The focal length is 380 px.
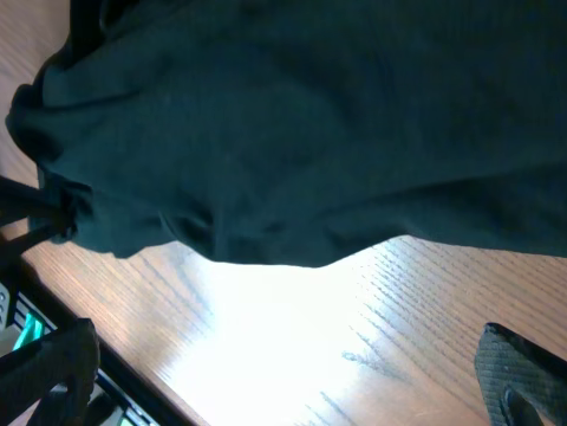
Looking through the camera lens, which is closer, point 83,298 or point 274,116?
point 274,116

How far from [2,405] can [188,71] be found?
17.3cm

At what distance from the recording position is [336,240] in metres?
0.232

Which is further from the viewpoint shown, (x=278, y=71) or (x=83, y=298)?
(x=83, y=298)

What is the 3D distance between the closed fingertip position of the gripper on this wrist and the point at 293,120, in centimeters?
12.9

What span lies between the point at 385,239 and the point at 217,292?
0.148 metres

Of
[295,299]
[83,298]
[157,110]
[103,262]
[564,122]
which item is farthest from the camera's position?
[83,298]

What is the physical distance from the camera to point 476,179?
0.635ft

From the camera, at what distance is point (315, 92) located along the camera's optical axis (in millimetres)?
188

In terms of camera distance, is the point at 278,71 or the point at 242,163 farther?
the point at 242,163

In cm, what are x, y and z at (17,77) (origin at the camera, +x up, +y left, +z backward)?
(12.2, 23.9, -34.2)

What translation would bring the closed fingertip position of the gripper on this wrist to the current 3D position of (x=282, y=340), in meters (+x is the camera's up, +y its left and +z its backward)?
(-0.063, 0.001, -0.201)

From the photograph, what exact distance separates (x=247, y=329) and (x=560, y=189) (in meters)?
0.231

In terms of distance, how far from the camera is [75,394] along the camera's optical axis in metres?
0.087

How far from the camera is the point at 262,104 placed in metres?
0.197

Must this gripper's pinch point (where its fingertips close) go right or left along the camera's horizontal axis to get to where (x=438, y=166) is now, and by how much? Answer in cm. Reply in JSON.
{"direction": "right", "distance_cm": 7.4}

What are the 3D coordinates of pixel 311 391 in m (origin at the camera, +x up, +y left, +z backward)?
(-0.138, -0.022, -0.298)

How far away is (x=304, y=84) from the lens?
18.9cm

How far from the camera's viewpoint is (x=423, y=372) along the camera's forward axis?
0.252 m

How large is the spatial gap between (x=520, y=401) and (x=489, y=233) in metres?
0.128

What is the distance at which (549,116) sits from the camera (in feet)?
0.554

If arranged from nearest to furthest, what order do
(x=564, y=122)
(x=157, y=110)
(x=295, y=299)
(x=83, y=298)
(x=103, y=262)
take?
(x=564, y=122) < (x=157, y=110) < (x=295, y=299) < (x=103, y=262) < (x=83, y=298)

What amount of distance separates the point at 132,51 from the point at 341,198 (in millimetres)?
136

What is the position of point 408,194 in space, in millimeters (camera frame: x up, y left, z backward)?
(10, -66, -202)

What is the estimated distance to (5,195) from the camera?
25.9 cm

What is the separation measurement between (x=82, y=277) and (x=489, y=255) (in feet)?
1.195

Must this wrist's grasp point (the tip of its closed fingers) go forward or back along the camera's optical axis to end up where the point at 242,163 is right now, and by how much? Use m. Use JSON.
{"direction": "forward", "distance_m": 0.118}
